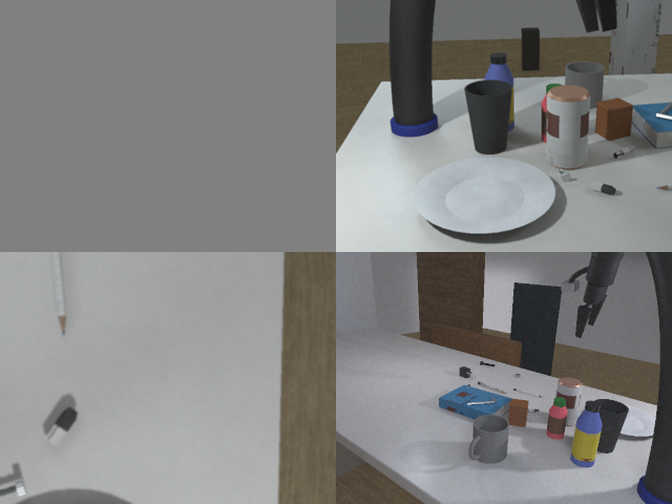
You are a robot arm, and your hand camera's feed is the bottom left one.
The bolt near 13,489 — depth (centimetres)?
roughly 31.0 centimetres
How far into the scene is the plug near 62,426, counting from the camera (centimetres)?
roughly 32.1 centimetres
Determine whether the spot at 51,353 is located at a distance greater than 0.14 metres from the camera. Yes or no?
yes
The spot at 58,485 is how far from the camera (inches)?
roughly 13.0 inches
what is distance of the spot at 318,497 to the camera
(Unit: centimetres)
roughly 151.1 centimetres
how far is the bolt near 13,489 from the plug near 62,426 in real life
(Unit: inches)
roughly 2.6 inches
